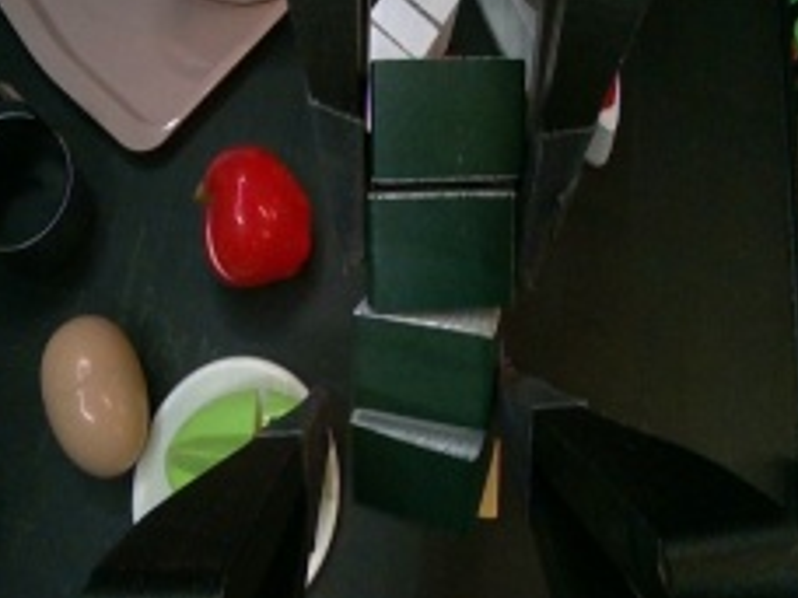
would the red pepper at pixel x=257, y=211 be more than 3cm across Yes
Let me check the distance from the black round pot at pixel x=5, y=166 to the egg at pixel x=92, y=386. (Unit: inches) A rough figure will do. Around 5in.
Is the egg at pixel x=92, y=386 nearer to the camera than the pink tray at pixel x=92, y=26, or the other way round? The egg is closer to the camera.
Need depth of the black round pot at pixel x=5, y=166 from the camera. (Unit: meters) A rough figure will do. The black round pot at pixel x=5, y=166 sits about 0.29m away.
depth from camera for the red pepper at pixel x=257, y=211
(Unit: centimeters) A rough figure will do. Estimated at 27cm.
